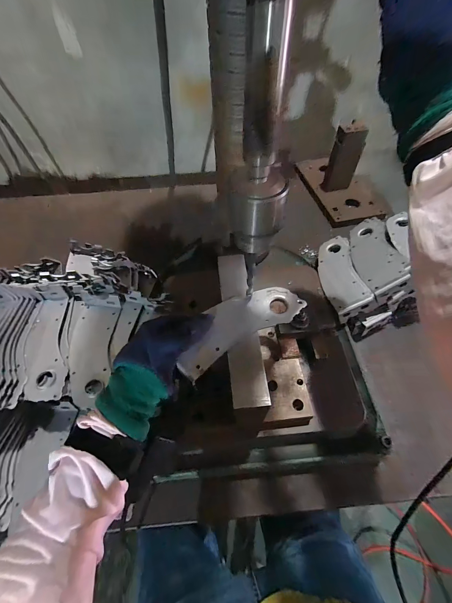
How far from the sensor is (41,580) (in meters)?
0.197

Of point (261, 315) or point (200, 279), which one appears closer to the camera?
point (261, 315)

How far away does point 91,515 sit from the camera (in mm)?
228

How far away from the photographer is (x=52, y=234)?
0.680m

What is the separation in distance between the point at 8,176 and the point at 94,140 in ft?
1.352

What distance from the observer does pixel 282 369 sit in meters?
0.400

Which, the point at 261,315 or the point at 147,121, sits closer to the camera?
the point at 261,315

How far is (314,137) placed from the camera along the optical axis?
1.106 metres

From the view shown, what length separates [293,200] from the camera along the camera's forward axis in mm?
751

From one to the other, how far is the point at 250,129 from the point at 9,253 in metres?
0.678

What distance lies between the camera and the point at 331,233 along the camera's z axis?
0.691 meters

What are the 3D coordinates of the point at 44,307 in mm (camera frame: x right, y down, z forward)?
(-290, 10, 436)

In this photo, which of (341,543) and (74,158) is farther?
(74,158)

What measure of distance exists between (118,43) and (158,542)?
1.332 metres

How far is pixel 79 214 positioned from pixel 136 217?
17.6 centimetres

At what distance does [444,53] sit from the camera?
0.662 ft

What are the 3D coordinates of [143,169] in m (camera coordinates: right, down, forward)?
(-0.356, -0.572, 1.181)

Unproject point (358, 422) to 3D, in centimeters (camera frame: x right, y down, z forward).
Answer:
(19.4, 17.8, 39.9)

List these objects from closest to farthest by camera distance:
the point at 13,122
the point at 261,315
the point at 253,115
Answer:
the point at 253,115
the point at 261,315
the point at 13,122

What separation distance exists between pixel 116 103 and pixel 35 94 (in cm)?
25.6

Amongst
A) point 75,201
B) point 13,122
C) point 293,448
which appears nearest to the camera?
point 293,448

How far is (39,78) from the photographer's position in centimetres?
88.7

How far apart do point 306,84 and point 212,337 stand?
109.0 cm
